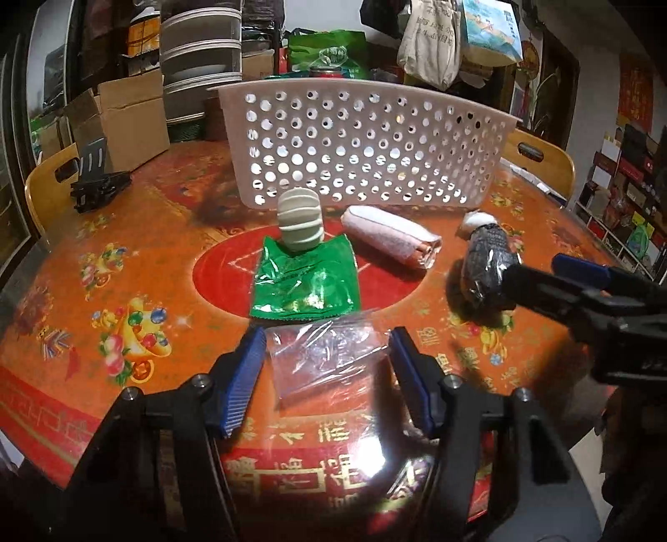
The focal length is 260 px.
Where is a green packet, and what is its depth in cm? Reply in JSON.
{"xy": [307, 279], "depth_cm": 15.3}
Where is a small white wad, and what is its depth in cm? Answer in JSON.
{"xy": [477, 219], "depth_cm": 20.6}
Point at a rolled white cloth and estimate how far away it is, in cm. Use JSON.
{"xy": [392, 240], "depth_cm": 17.4}
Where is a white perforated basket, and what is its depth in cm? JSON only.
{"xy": [367, 138], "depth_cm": 18.6}
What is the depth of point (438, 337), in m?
0.139
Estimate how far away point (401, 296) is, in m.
0.165
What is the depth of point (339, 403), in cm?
11.0
